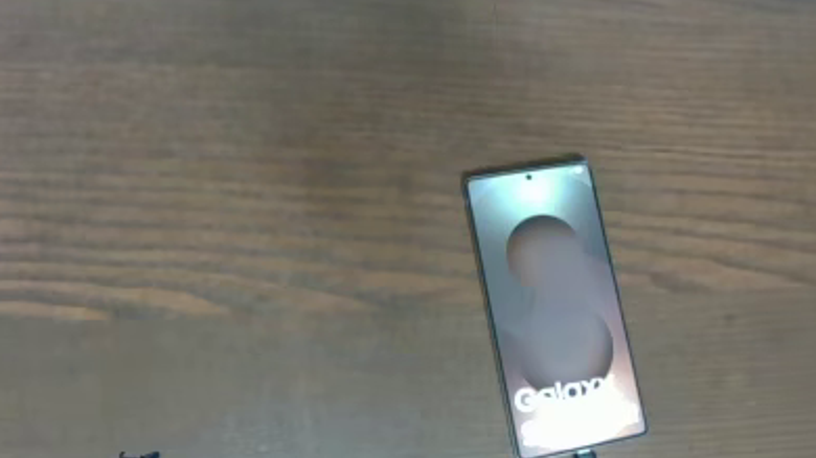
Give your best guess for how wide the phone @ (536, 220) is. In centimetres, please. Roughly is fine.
~8 centimetres
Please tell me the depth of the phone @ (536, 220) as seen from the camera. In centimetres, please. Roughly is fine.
~39 centimetres
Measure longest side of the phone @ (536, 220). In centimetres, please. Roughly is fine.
~16 centimetres
